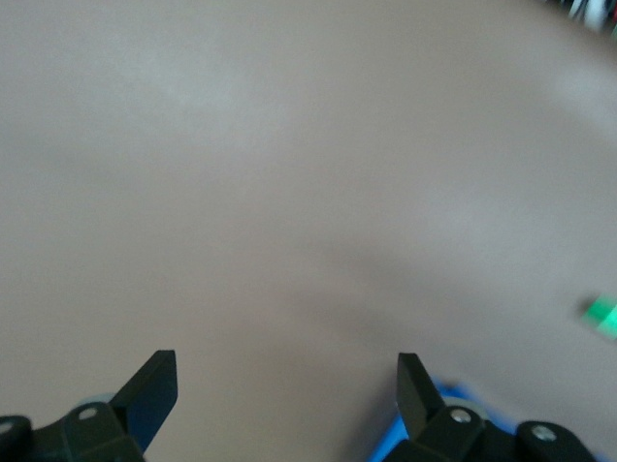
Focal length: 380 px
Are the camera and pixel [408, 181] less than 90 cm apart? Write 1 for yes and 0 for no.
1
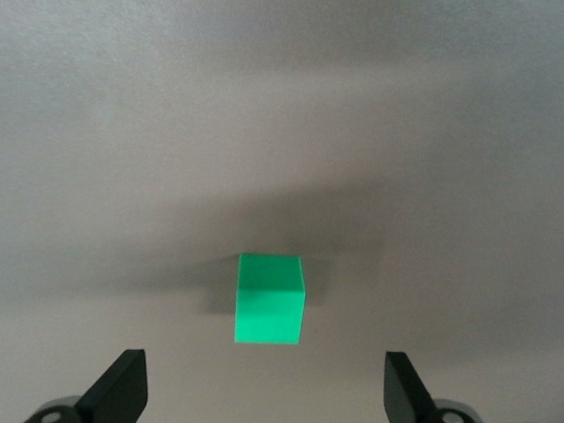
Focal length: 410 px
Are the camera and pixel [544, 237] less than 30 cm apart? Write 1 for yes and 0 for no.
1
